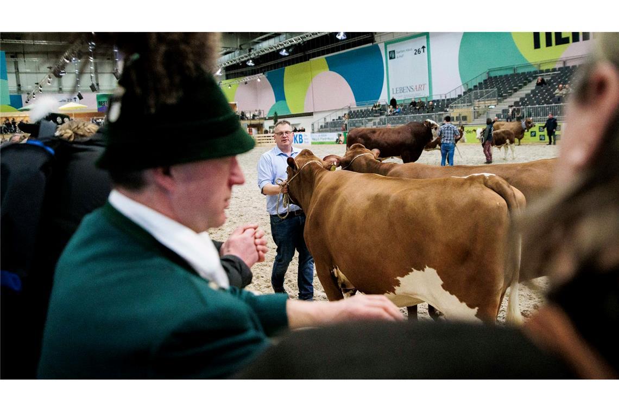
[request] I want to know how far the green felt hat is from the camera.
[reply] 140 centimetres
[request] depth from camera for the green wool jacket
[reply] 135 centimetres
[request] Between the green wool jacket near x=146, y=310 and the green felt hat near x=171, y=128, what's the distance?
[reply] 37 centimetres
